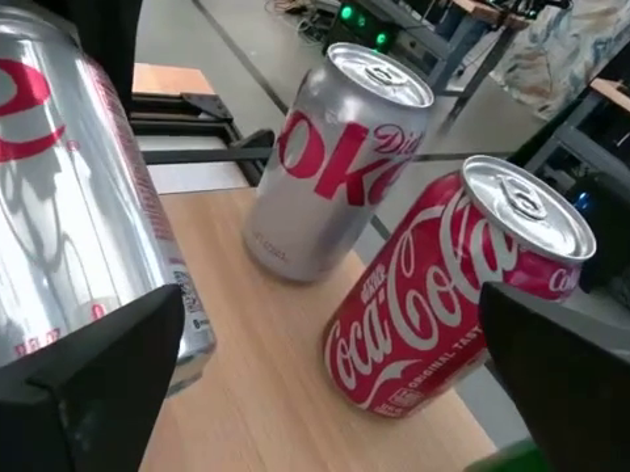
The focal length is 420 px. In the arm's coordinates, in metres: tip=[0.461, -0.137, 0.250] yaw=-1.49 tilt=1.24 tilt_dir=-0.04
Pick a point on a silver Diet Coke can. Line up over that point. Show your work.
Silver Diet Coke can: at (40, 222)
Going straight down, the gripper lands at: (232, 463)
Error right in the image ≈ -0.076 m
Error up in the image ≈ 0.013 m
Image right, in the arm's axes = (cos(yaw), sin(yaw)) = (cos(-1.49), sin(-1.49)) = (0.081, -0.997)
Image up, in the arm's axes = (-sin(yaw), cos(yaw)) = (0.997, 0.081)
Move = error right · image right + error up · image up = -0.076 · (0.081, -0.997) + 0.013 · (0.997, 0.081) = (0.007, 0.077) m
Target = tip + move = (0.461, -0.137) + (0.007, 0.077) = (0.468, -0.060) m
Length of the move = √(0.007² + 0.077²) = 0.077 m
Already lined up (within 0.02 m)? 0.077 ≥ 0.02, so no
